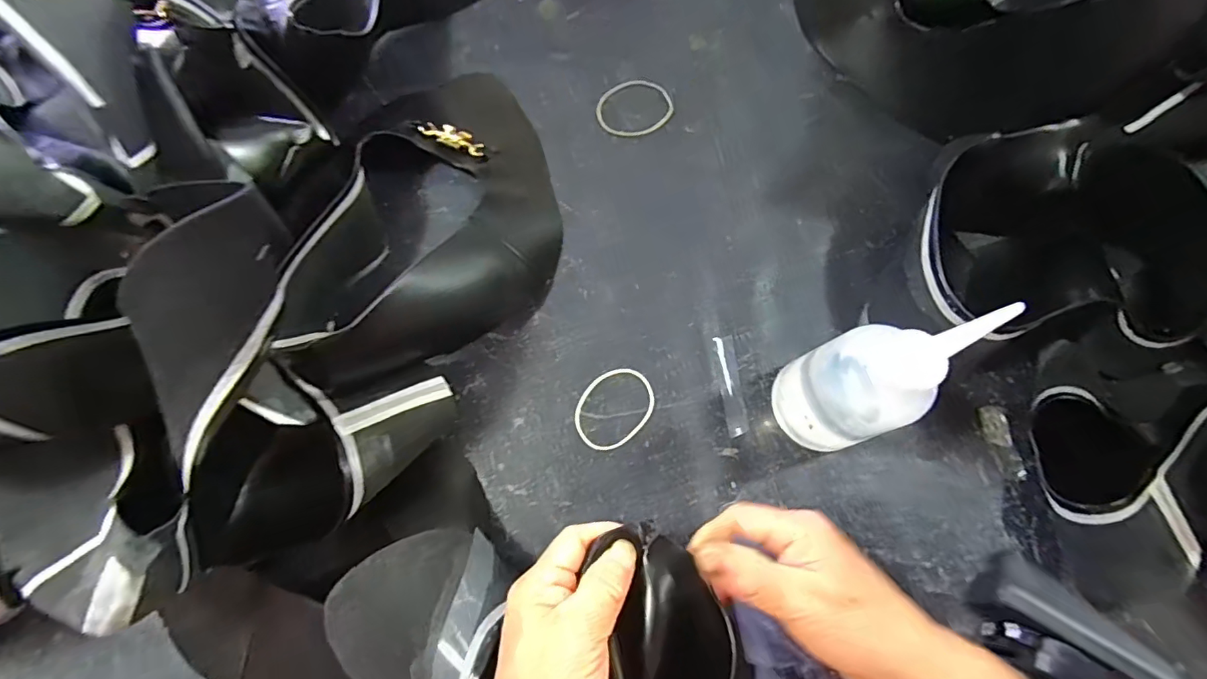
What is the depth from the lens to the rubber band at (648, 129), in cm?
41.9
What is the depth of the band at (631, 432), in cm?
35.1
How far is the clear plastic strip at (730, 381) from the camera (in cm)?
35.7
